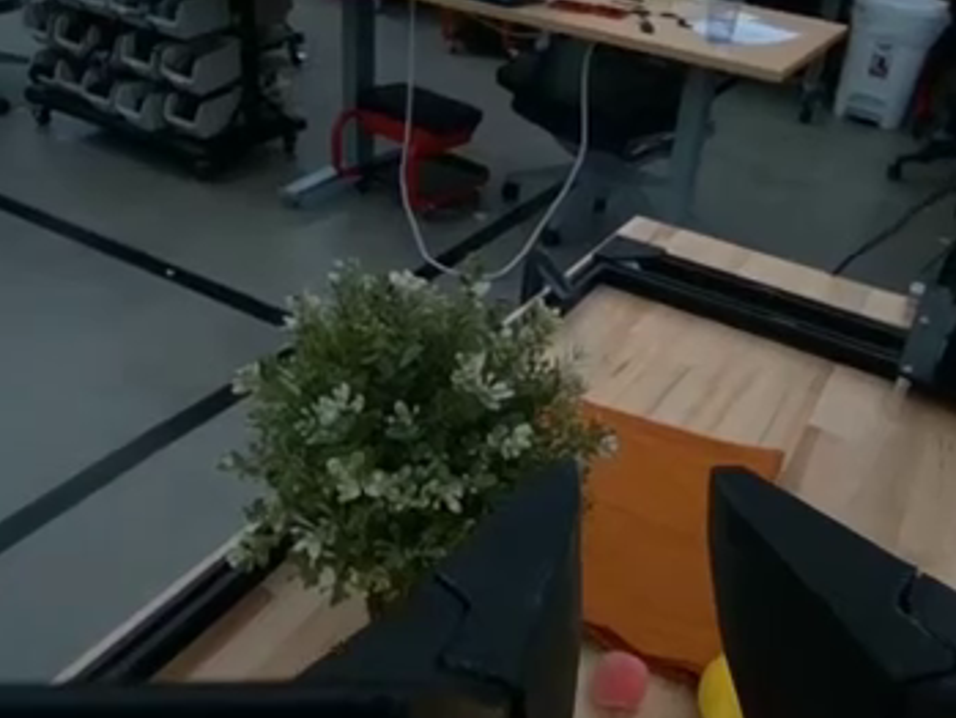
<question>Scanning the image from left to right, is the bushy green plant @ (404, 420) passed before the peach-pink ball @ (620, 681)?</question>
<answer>yes</answer>
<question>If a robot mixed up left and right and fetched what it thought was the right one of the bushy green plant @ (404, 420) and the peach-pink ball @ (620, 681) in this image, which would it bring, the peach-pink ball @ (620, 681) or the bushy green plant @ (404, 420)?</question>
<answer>the bushy green plant</answer>
